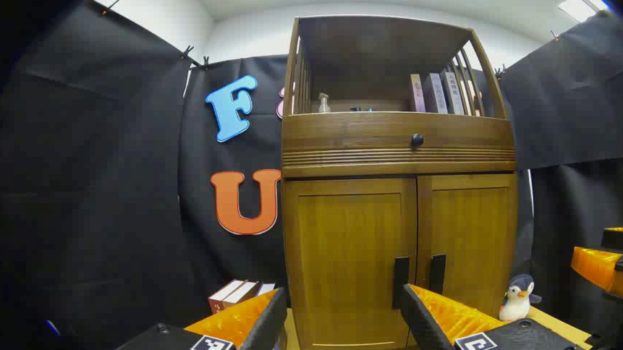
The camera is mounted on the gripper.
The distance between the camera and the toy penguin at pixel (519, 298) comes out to 33.7 centimeters.
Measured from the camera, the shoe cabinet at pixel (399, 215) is 41.4 centimeters away.
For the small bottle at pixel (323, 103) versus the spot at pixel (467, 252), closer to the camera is the spot at pixel (467, 252).
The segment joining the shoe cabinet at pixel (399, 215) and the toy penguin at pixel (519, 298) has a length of 47.2 centimeters.
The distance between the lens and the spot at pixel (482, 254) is 38.0 centimeters.
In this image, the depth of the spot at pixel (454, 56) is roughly 60.0 centimeters.
